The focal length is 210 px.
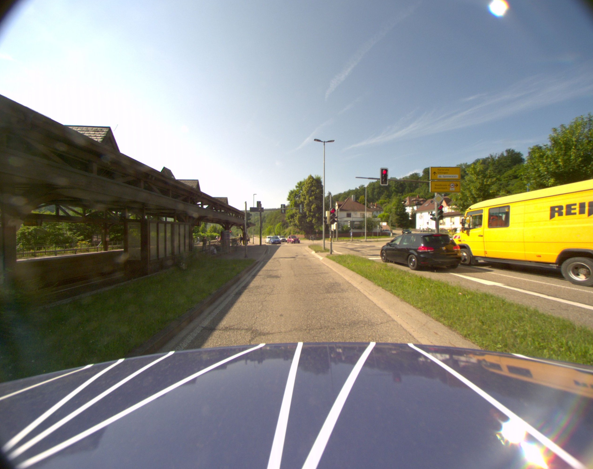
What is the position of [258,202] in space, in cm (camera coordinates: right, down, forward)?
(-551, -473, 3152)

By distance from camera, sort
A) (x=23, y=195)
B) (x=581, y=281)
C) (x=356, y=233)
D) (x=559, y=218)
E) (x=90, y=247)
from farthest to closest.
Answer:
(x=356, y=233) > (x=90, y=247) > (x=559, y=218) > (x=581, y=281) > (x=23, y=195)

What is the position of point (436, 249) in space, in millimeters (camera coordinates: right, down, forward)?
(5087, 544, 7673)

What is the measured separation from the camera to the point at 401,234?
2323 inches

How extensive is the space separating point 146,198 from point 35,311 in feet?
16.6

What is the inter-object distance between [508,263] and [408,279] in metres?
3.90

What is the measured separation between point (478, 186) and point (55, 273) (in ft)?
116

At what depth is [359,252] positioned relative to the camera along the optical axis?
18.5 m

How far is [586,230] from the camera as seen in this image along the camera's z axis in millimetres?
5261

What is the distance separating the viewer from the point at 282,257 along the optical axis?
15.9 meters

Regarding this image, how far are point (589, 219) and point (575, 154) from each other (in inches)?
495

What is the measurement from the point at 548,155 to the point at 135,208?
75.0ft

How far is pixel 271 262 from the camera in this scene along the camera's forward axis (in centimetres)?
1349

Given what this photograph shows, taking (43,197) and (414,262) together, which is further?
(414,262)

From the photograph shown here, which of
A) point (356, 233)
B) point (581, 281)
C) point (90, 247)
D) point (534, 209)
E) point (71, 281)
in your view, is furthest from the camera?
point (356, 233)

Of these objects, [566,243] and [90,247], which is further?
[90,247]

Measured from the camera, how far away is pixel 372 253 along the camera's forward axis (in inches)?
669

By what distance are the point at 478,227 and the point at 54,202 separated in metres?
15.0

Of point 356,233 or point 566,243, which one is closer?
point 566,243

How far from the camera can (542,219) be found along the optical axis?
246 inches

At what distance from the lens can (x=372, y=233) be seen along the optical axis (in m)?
52.7

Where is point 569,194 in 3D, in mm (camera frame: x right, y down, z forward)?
(7438, -1092, 5682)

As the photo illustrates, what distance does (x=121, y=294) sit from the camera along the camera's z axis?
239 inches
